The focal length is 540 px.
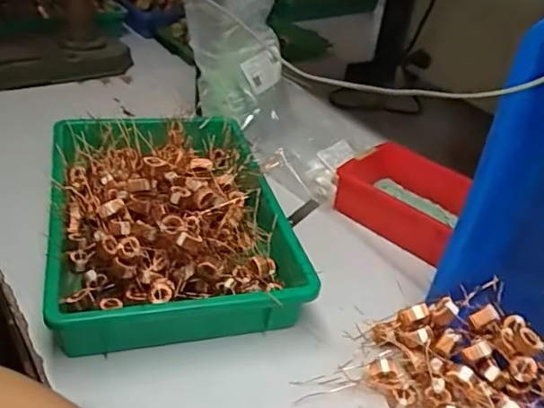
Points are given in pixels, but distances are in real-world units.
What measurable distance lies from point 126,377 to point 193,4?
1.687 feet

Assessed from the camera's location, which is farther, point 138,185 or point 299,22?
point 299,22

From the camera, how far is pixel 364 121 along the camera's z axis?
103.0 centimetres

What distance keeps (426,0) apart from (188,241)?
0.730 m

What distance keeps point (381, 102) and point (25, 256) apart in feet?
2.162

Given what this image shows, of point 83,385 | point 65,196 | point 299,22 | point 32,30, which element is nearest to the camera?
point 83,385

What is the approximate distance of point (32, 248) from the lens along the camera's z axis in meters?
0.860

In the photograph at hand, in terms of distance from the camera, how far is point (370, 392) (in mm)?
483

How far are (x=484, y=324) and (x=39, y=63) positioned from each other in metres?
0.872

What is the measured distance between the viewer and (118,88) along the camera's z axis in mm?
954

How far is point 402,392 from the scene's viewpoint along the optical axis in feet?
1.577

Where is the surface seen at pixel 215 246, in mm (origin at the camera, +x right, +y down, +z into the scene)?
(-58, 44, 555)

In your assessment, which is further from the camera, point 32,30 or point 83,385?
point 32,30

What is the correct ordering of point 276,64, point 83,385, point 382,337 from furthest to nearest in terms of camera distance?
point 276,64
point 382,337
point 83,385

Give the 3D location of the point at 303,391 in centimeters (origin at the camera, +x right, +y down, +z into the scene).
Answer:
(2.9, 16.8, 48.4)

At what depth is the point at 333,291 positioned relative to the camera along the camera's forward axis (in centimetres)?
66.7

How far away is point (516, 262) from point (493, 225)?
47mm

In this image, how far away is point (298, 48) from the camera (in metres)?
1.219

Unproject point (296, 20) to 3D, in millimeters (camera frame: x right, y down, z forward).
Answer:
(66, -489, 1441)

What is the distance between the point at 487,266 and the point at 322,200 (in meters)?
0.262

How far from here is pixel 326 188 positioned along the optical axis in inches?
29.78

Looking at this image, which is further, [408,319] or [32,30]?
[32,30]

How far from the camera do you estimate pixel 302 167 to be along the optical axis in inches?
29.83
